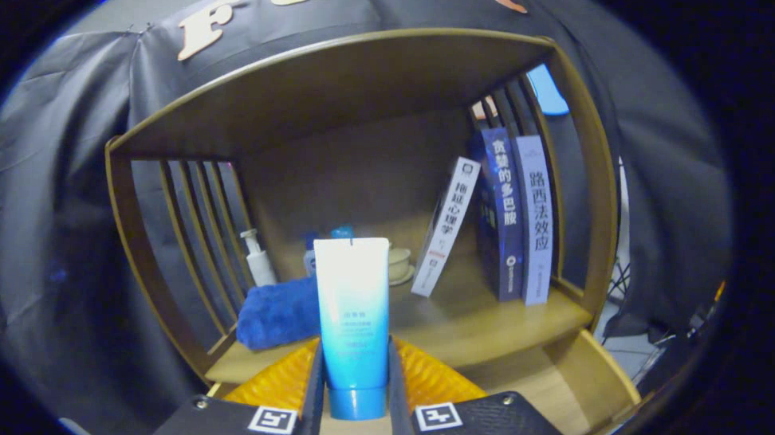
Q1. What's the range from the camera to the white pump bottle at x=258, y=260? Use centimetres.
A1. Estimated at 49.2 centimetres.

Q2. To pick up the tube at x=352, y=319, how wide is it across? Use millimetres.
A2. I'd put it at 32 millimetres.

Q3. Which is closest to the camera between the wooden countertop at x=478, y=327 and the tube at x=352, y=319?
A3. The tube, I think.

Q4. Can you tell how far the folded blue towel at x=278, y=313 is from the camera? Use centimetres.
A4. Roughly 35.2 centimetres from the viewpoint.

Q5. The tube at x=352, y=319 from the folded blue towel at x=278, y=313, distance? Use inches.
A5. I get 10.7 inches.

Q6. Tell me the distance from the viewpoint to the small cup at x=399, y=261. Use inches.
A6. The camera is 18.1 inches from the small cup at x=399, y=261.

